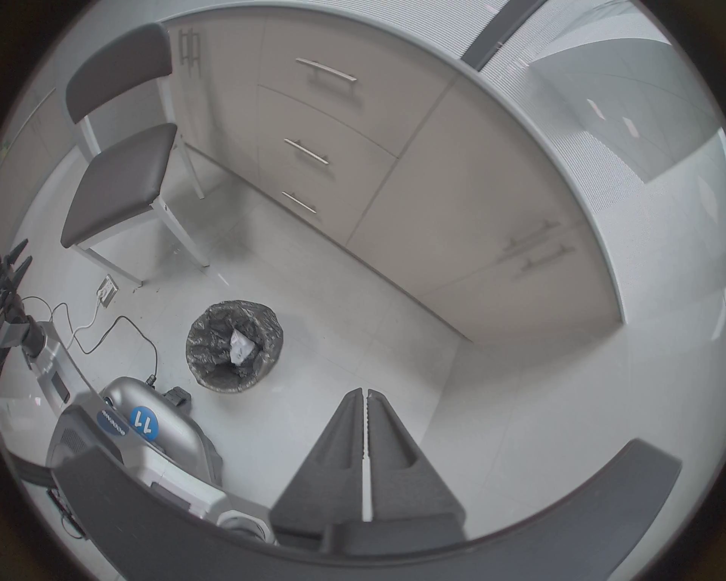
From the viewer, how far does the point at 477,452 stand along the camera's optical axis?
0.525 m

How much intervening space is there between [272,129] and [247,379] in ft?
2.330

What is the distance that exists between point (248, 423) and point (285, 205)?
868 millimetres

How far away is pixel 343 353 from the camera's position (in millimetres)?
787

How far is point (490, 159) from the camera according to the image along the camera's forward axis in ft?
0.951

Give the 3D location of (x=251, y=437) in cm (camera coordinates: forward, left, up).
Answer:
(56.5, 41.7, -55.2)

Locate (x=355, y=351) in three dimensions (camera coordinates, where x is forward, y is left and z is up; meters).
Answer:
(0.807, 0.030, -0.258)

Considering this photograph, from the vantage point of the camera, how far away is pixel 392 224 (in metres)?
0.568

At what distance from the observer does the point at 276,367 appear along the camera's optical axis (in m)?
0.681

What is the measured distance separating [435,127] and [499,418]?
2.941 ft

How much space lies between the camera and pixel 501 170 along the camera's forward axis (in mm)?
295

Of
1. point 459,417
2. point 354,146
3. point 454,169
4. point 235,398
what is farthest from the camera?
point 459,417

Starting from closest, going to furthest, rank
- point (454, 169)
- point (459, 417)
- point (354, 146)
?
point (454, 169)
point (354, 146)
point (459, 417)

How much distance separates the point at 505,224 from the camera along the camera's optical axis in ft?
1.243

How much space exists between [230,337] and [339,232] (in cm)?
52.9

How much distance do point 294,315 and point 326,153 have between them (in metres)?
0.584

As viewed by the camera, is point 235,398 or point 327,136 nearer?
point 327,136

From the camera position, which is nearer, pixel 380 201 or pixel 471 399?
pixel 380 201

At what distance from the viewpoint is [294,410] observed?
0.656 meters

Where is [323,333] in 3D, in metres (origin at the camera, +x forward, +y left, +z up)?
(0.782, 0.157, -0.175)

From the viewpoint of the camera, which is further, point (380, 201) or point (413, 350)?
point (413, 350)

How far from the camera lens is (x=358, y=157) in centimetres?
43.4

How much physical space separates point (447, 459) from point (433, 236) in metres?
0.854
